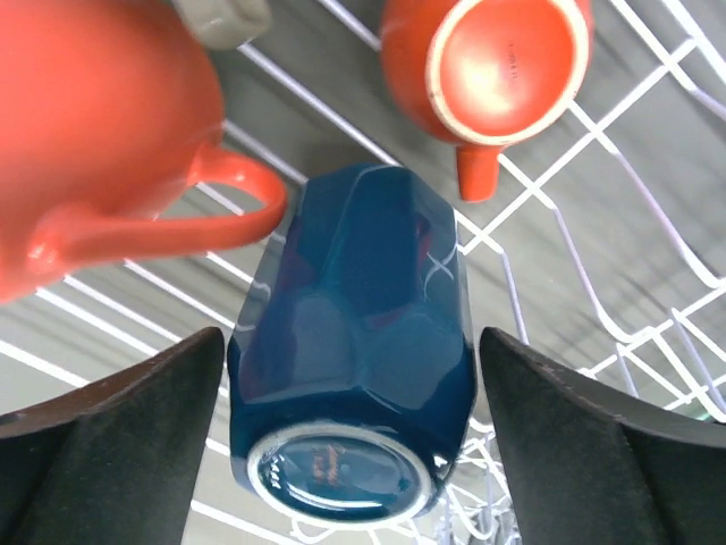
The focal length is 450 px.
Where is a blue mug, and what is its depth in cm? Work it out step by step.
Location: (352, 307)
Edge pixels: (228, 349), (470, 342)
Apparent span = √((470 − 228)² + (349 − 342)²) = 242 px
True span ≈ 6.8 cm
Distance = focal length × true span ÷ apparent span = 450 × 6.8 ÷ 242 = 12.6 cm
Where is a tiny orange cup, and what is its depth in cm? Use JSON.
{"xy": [500, 57], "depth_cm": 10.7}
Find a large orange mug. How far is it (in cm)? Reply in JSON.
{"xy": [90, 136], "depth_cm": 10.4}
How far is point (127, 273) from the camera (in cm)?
24.1
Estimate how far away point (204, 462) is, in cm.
33.4
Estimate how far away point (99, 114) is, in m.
0.107
